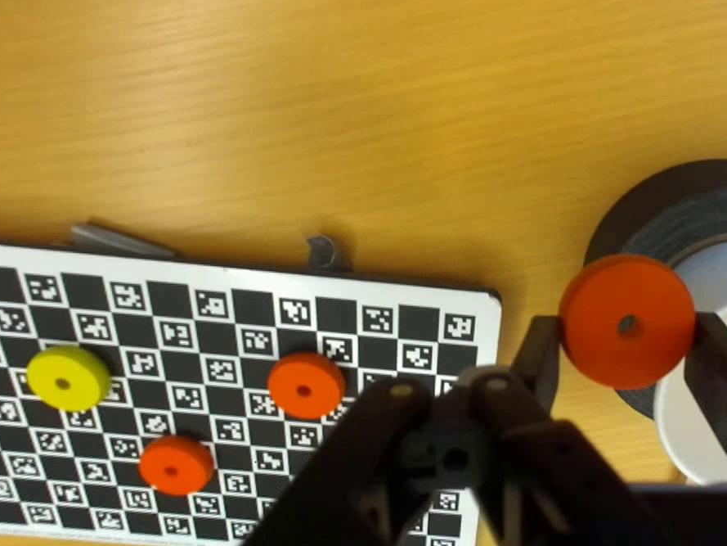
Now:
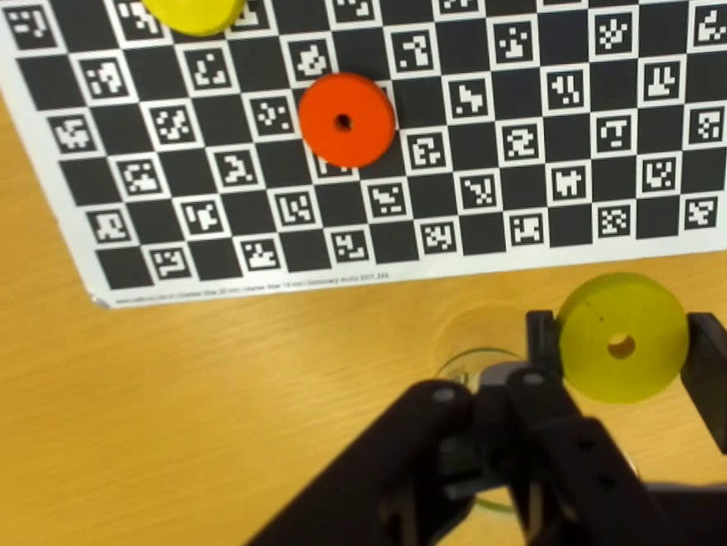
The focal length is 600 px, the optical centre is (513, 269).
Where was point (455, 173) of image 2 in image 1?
[258, 498]
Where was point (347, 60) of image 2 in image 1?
[182, 427]
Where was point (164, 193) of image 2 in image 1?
[41, 476]
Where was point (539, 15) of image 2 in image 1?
[323, 426]
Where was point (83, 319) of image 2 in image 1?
out of view
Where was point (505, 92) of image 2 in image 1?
[297, 461]
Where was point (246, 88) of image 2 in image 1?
[107, 431]
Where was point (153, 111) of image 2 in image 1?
[38, 433]
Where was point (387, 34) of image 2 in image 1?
[212, 419]
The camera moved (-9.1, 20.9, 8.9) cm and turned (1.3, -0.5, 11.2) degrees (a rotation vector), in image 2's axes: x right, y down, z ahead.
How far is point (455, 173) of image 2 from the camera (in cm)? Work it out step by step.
Match in image 1: (258, 498)
Lens distortion: small
Without the rotation = (258, 498) rotated by (-1.3, 0.5, -11.2) degrees = (313, 558)
Disparity in y = 558 - 173 = 385 px
Pixels from centre = 558 - 269 = 289 px
Depth = (focal length · move down - pixels from centre · move ahead) / disparity = (600 · 20.9 - 289 · 8.9) / 385 = (12540 - 2572.1) / 385 = 9967.9 / 385 = 25.9 cm
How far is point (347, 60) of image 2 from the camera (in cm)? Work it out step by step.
Match in image 1: (182, 427)
Lens distortion: small
Without the rotation = (182, 427) rotated by (-1.3, 0.5, -11.2) degrees = (225, 502)
Disparity in y = 502 - 60 = 442 px
Pixels from centre = 502 - 269 = 233 px
Depth = (focal length · move down - pixels from centre · move ahead) / disparity = (600 · 20.9 - 233 · 8.9) / 442 = (12540 - 2073.7) / 442 = 10466.3 / 442 = 23.7 cm
